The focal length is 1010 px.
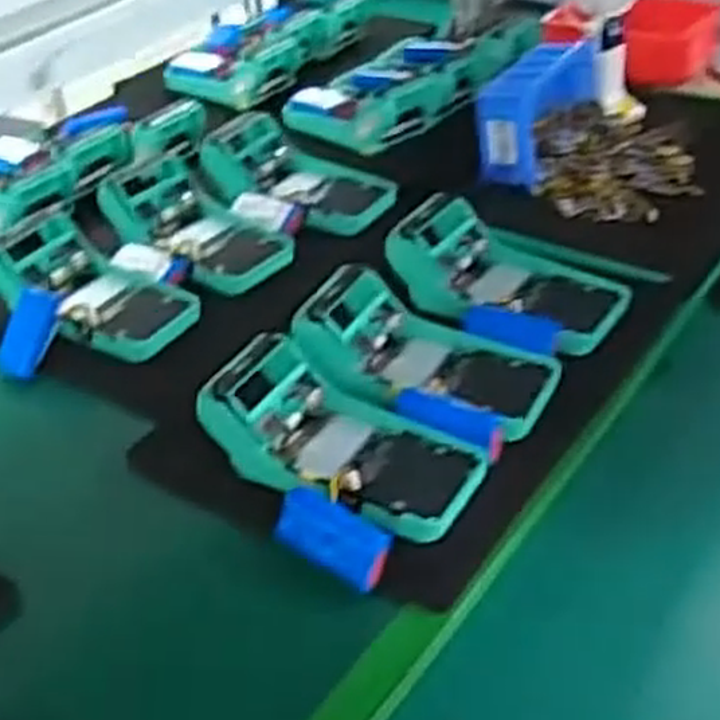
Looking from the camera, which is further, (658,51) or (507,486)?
(658,51)

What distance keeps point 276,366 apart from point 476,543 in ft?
0.56

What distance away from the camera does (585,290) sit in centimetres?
75.5

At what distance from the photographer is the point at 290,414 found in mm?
643

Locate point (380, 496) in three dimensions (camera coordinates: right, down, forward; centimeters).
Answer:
(1.2, 8.1, 59.9)

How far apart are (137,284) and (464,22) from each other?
2.152 feet

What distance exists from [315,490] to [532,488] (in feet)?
0.47

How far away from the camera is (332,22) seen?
122.9cm

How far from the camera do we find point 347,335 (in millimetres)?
683

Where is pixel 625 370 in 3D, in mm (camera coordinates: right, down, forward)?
(187, 7, 714)

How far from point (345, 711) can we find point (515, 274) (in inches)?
14.94

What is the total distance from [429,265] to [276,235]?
16.7cm

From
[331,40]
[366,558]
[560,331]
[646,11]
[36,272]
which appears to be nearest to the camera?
[366,558]

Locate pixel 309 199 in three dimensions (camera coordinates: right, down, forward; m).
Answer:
(-0.045, -0.142, 0.900)

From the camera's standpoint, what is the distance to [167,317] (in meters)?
0.80

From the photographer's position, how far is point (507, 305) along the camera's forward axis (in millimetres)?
736

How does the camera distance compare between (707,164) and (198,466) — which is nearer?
(198,466)

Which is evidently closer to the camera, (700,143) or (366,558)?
(366,558)

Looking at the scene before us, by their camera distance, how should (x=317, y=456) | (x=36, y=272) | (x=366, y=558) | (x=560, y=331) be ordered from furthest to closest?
(x=36, y=272), (x=560, y=331), (x=317, y=456), (x=366, y=558)

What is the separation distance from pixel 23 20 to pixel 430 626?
0.38 meters

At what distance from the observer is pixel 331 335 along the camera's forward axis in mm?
674

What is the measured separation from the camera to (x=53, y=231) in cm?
83.5

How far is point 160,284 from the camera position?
819mm
